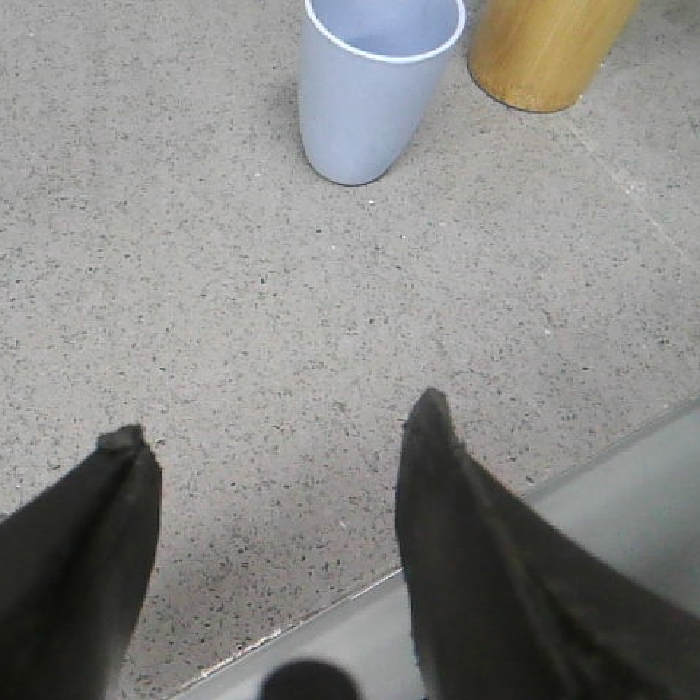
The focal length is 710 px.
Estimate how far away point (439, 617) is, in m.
0.100
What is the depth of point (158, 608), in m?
0.304
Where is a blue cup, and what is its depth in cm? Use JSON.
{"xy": [388, 66], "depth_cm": 32.5}
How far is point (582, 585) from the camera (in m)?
0.076
